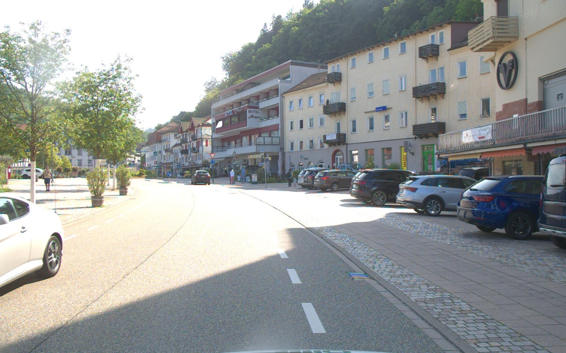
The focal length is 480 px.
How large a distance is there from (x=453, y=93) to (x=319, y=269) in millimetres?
41774

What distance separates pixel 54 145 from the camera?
703 inches

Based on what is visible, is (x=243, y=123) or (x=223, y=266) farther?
(x=243, y=123)

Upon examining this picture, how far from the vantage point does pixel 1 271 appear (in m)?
5.64

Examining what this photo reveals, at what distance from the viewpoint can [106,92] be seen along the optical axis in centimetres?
2735

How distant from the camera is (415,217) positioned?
53.6 ft

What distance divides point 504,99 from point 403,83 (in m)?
27.0

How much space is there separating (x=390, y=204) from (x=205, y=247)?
612 inches

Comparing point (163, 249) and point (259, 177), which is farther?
point (259, 177)

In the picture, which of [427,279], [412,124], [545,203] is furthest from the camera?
[412,124]

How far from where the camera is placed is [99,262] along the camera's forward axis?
8.43 metres

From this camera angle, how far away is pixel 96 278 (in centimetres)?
713

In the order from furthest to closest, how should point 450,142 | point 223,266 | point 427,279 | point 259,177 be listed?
point 259,177
point 450,142
point 223,266
point 427,279

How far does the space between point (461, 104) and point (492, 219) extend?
36.4 m

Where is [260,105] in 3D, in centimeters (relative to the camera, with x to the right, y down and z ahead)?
(-444, -1071, 7852)

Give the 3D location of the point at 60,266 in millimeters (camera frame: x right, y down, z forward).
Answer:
(-3605, 1402, 7547)

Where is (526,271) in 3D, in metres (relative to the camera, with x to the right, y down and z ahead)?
(3.74, 1.46, 7.46)

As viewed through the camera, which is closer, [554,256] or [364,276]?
[364,276]

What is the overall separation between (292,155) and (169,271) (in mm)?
61567

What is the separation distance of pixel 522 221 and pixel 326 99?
5267 centimetres

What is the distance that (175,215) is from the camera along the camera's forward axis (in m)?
17.7

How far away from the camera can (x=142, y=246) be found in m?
10.1

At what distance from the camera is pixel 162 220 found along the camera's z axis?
16.0 metres
